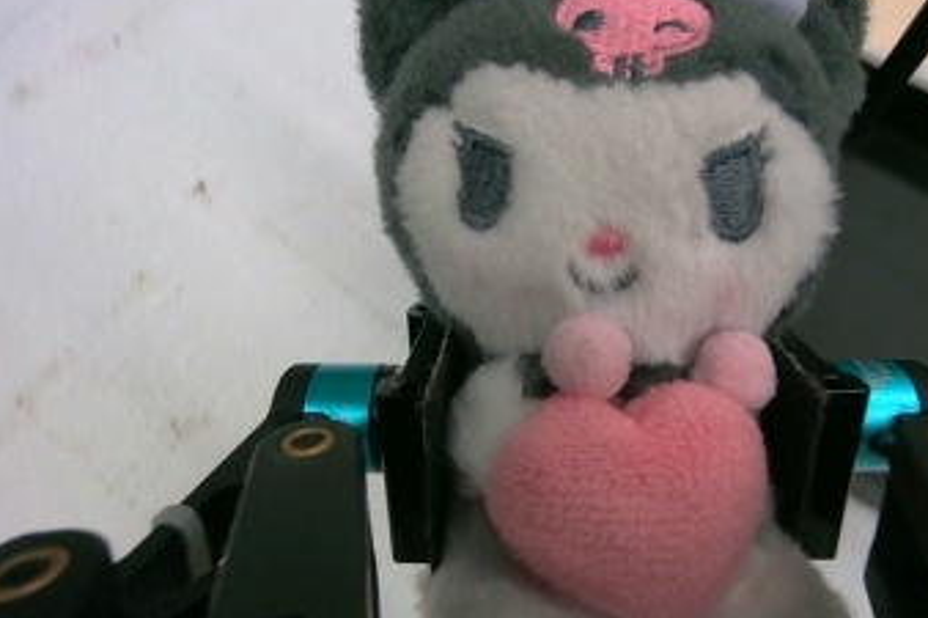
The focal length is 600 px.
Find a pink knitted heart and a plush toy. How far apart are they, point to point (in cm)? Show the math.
Pink knitted heart: at (630, 487), depth ≈ 4.7 cm
Plush toy: at (616, 113), depth ≈ 5.4 cm
Gap across the image ≈ 3.2 cm
Depth gap = 5.4 - 4.7 = 0.7 cm
Distance = √(gap across the image² + depth gap²) = √(3.2² + 0.7²) = 3.3 cm
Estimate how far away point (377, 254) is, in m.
0.267
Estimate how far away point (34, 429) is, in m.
0.250
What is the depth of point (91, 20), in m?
0.328
